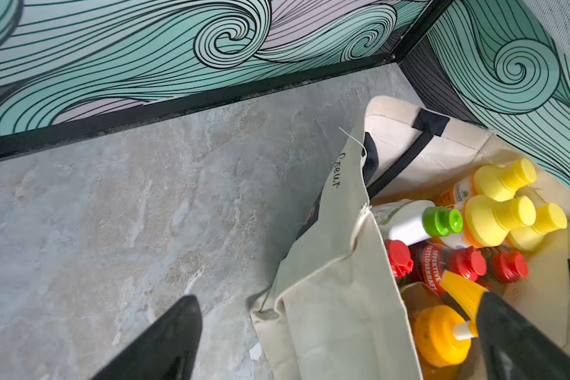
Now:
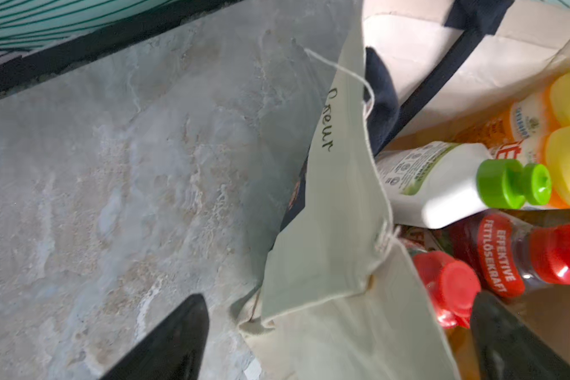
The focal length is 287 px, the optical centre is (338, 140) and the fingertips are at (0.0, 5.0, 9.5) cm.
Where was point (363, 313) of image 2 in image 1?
[349, 264]
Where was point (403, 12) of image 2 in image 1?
[388, 116]
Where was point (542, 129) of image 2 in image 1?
[469, 197]
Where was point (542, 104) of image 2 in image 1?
[470, 183]
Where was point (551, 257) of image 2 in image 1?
[459, 265]
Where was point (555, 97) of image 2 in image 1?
[477, 179]
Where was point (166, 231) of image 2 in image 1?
[213, 234]
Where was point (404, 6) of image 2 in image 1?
[389, 112]
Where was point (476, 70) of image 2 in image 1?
[431, 156]
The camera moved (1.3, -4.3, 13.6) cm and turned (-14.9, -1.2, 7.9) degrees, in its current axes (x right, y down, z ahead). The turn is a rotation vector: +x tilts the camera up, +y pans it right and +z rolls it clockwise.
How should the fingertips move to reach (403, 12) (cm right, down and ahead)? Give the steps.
Match in image 1: (388, 116)
Lens distortion: small, but non-square pixels can throw off triangulation
Estimated depth ≈ 20.5 cm
Right of the camera ≈ 4.7 cm
Down from the camera ≈ -8.6 cm
From the fingertips = (right, down, depth) - fingertips = (4.7, -8.6, 20.5) - (0.0, 5.0, 9.5) = (4.7, -13.6, 11.0) cm
If I closed now, would that point be between the fingertips? no
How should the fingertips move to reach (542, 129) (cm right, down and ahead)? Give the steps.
Match in image 1: (469, 197)
Lens distortion: small
Without the rotation = (469, 197) rotated by (14.9, 1.2, -7.9) degrees = (477, 103)
Shift in x = 477 - 542 = -65 px
Pixels from centre = 477 - 338 = 139 px
Depth = (focal length · move right - pixels from centre · move ahead) / shift = (287 · 1.3 - 139 · 13.6) / (-65) = (373.1 - 1890.4) / (-65) = -1517.3 / (-65) = 23.3 cm
Right of the camera = (x - centre x) · depth / focal length = (542 - 338) · 23.3 / 287 = 16.6 cm
Down from the camera = (y - centre y) · depth / focal length = (129 - 140) · 23.3 / 287 = -0.9 cm
From the fingertips = (right, down, depth) - fingertips = (16.6, -0.9, 23.3) - (0.0, 5.0, 9.5) = (16.6, -5.9, 13.8) cm
If I closed now, would that point be between the fingertips? no
